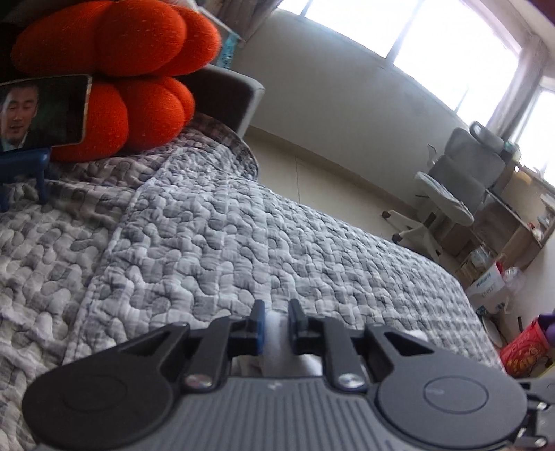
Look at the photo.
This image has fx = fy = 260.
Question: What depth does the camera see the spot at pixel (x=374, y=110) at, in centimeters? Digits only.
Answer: 180.6

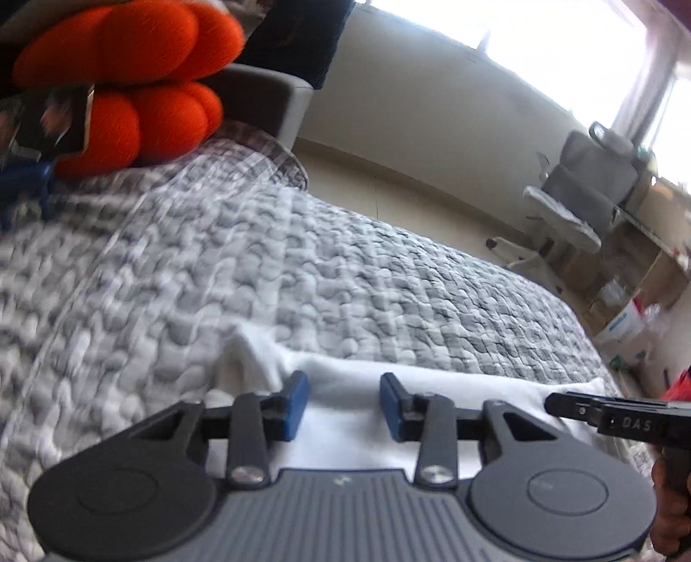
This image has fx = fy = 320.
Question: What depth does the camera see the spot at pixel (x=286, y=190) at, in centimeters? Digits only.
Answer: 37.1

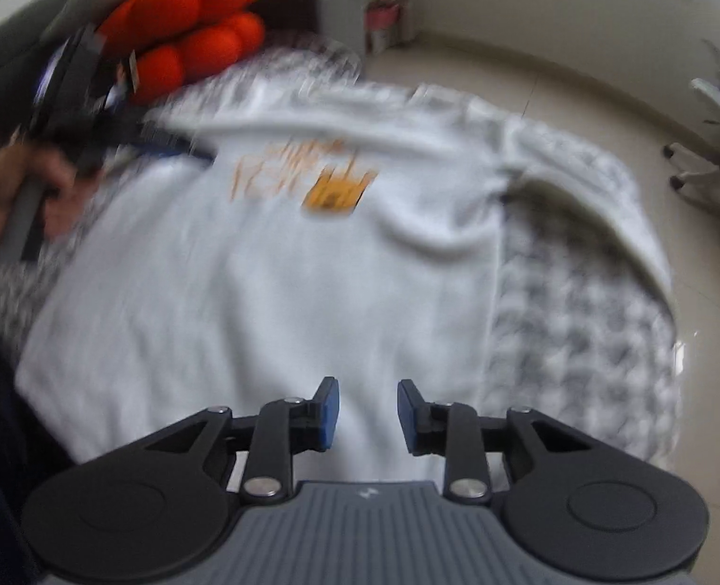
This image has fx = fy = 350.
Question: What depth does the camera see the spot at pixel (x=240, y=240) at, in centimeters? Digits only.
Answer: 25.3

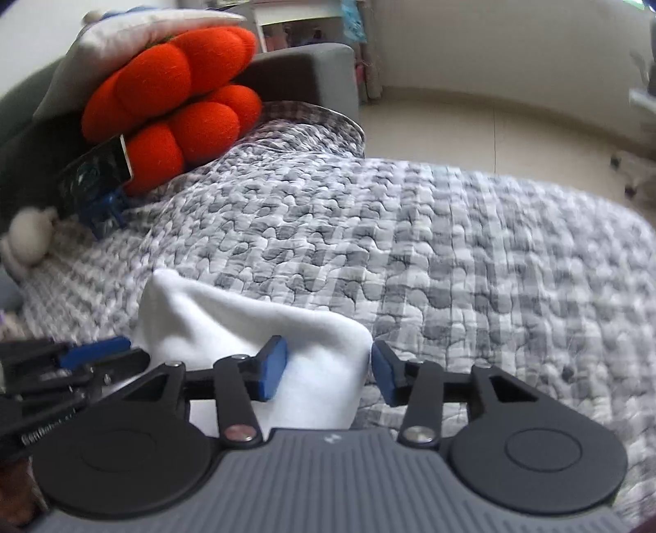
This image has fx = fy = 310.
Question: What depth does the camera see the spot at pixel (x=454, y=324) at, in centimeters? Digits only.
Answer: 19.1

